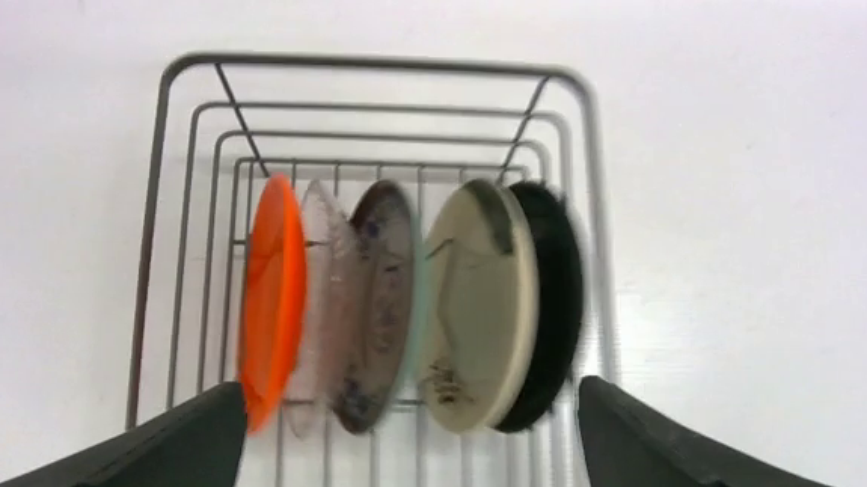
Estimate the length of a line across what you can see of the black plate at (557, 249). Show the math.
Real size ≈ 12.3 cm
Opposite edges: (537, 419), (548, 192)
Size in pixels = √((548 − 537)² + (419 − 192)²) = 227 px
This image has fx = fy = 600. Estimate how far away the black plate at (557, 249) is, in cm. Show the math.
Depth = focal length × real size / size in pixels = 600 × 12.3 / 227 = 32.5 cm
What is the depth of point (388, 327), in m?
0.34
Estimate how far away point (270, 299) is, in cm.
30.3
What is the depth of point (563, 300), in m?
0.30
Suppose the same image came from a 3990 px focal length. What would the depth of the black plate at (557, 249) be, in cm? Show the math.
Depth = focal length × real size / size in pixels = 3990 × 12.3 / 227 = 216.2 cm
